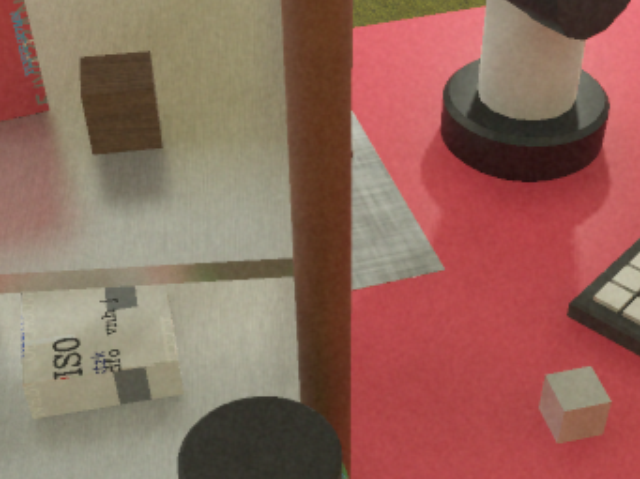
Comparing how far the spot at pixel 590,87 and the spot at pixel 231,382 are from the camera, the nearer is the spot at pixel 231,382.
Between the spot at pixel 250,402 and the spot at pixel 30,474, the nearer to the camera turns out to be the spot at pixel 250,402.
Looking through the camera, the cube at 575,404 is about 52.0 cm away.
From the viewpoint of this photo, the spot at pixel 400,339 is 59.4 cm away.
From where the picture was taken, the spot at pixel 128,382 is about 53.7 cm away.
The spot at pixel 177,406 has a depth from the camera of 54.5 cm.
